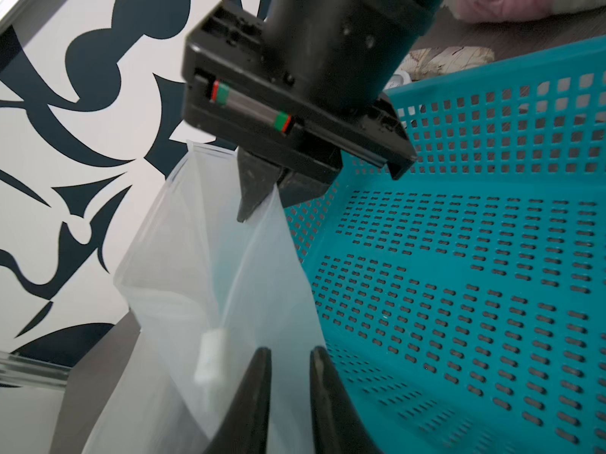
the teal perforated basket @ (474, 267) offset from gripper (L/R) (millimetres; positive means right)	+167
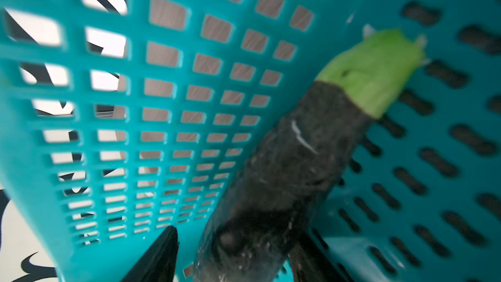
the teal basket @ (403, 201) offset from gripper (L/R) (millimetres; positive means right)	+54
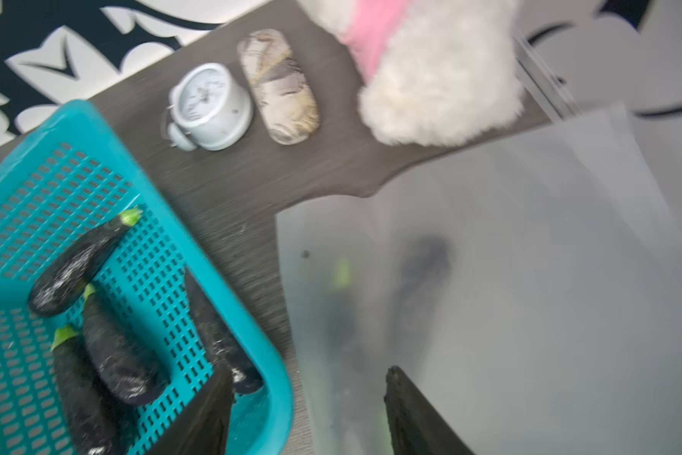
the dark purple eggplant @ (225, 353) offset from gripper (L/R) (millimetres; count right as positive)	-78
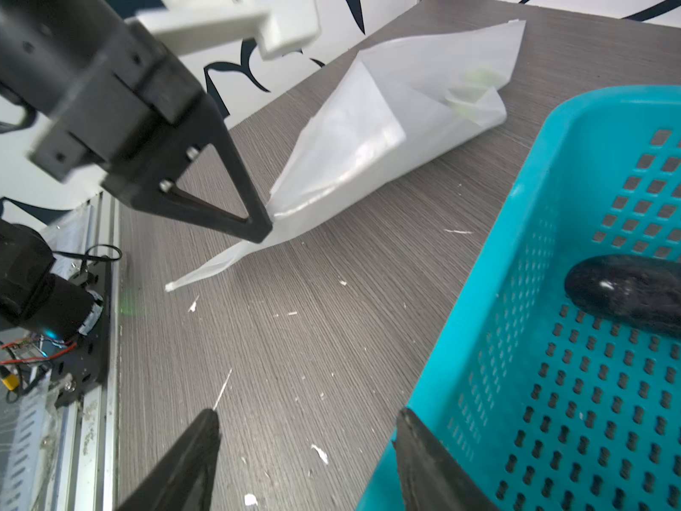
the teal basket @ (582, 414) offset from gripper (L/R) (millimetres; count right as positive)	+163
